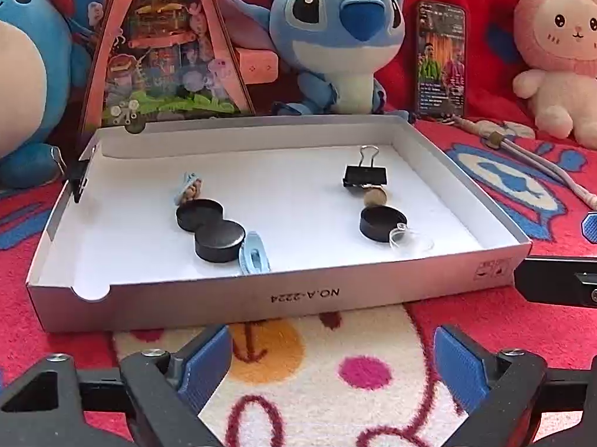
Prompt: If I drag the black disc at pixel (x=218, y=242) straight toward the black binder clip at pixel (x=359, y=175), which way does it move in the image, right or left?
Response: right

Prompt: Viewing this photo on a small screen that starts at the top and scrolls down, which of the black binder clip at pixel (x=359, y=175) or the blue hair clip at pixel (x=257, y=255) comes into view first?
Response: the black binder clip

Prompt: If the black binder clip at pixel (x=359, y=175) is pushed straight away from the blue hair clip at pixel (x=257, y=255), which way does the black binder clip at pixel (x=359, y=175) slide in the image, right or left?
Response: right

